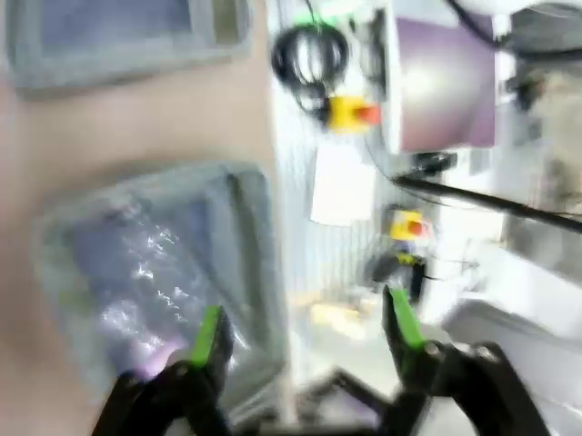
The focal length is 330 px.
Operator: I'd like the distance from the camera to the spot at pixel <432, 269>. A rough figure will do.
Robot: 0.89m
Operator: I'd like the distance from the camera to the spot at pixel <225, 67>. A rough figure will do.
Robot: 0.34m
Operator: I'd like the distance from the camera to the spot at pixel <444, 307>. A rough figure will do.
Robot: 1.01m
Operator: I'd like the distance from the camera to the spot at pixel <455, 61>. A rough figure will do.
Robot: 0.67m
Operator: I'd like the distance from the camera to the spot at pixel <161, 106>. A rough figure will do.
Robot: 0.31m
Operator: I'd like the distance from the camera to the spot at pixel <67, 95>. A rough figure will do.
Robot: 0.25m
